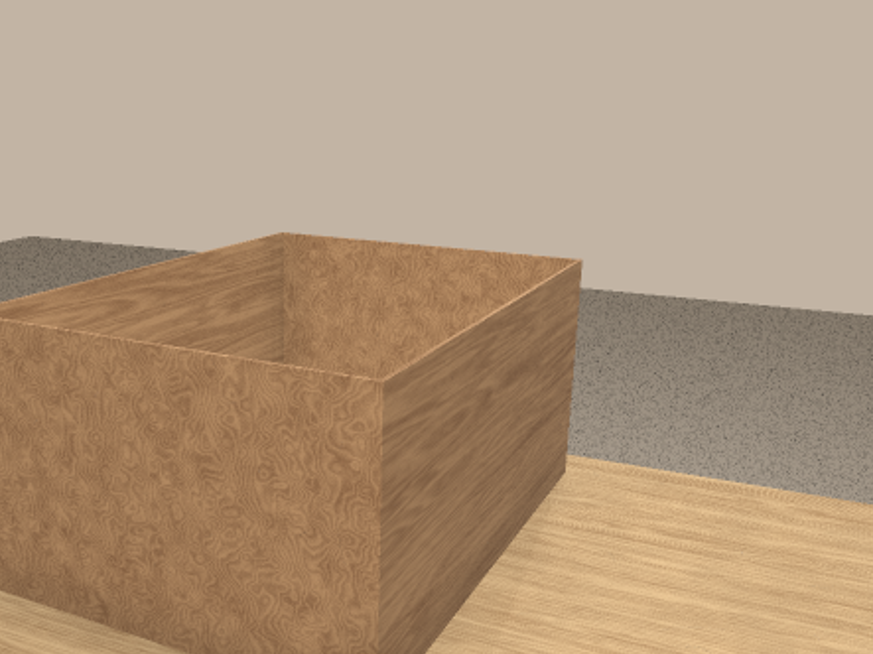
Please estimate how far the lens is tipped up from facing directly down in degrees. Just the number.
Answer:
76
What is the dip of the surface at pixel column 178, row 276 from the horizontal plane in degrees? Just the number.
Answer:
90
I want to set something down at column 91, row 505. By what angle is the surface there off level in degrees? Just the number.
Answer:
90
